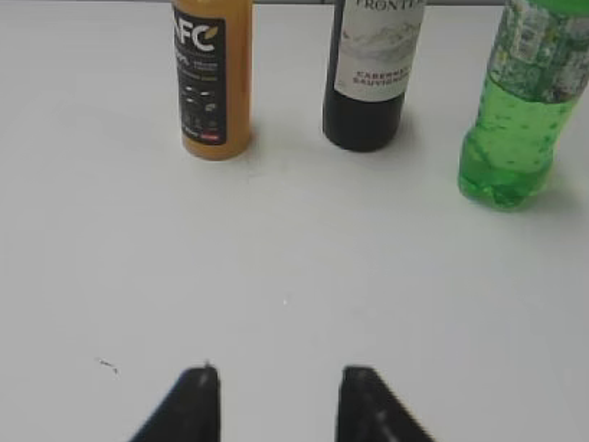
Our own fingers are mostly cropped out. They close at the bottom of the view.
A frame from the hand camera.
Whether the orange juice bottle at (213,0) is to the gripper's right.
no
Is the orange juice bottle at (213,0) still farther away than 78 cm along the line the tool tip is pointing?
no
